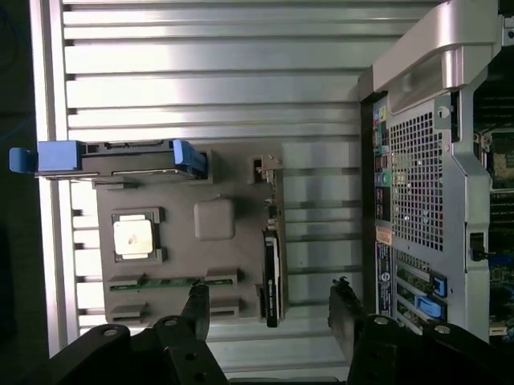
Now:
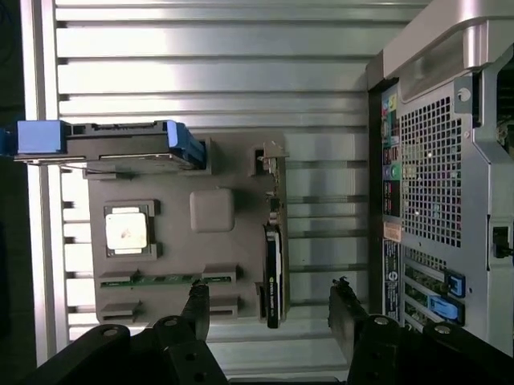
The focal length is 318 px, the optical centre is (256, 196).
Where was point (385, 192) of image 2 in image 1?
[377, 198]
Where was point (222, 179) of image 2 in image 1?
[222, 187]
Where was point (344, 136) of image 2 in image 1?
[339, 145]
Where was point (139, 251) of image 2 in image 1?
[145, 256]
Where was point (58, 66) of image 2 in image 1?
[66, 82]
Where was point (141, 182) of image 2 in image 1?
[147, 190]
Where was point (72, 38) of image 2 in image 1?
[80, 55]
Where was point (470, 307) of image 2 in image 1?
[451, 306]
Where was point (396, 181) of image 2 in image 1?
[387, 188]
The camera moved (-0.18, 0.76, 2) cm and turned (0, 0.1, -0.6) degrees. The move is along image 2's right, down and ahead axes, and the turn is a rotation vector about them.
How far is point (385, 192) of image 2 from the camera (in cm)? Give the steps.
Same point in image 1: (377, 198)
Lens distortion: small
With the camera's turn undone = (377, 198) rotated by (0, -0.1, 0.6) degrees = (376, 199)
Parallax in x = 376 - 385 = -9 px, too small to triangulate
Depth ~ 33.6 cm
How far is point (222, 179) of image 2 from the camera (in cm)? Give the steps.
Same point in image 1: (222, 187)
Lens distortion: small
With the camera's turn undone = (222, 187) rotated by (0, -0.1, 0.6) degrees = (222, 187)
Parallax in y = 187 - 179 = 8 px, too small to triangulate
Depth ~ 35.0 cm
